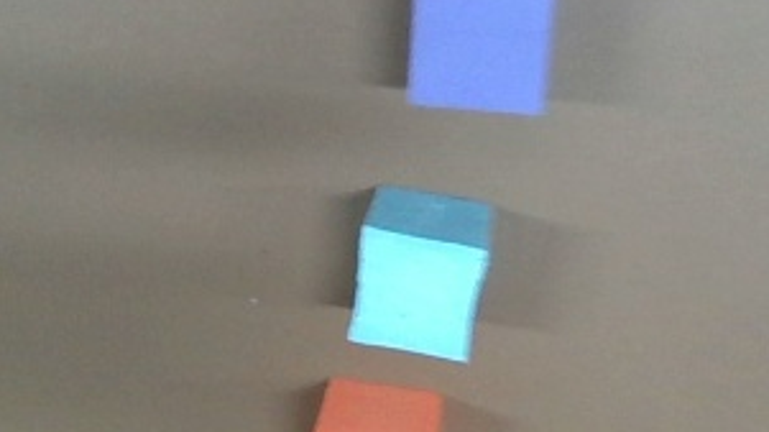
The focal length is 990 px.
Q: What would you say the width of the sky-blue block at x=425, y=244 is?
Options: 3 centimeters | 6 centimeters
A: 6 centimeters
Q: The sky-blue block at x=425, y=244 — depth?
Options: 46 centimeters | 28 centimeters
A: 46 centimeters
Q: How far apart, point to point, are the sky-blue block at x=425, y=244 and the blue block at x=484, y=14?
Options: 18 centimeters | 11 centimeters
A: 11 centimeters
